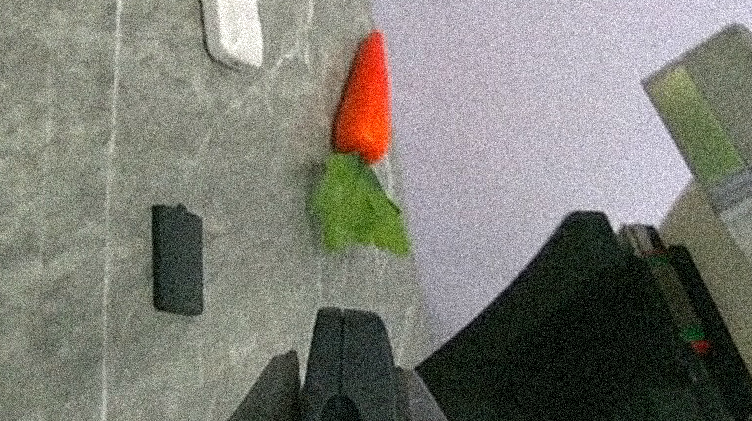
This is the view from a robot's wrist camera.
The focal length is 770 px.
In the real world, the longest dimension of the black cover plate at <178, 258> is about 6cm.
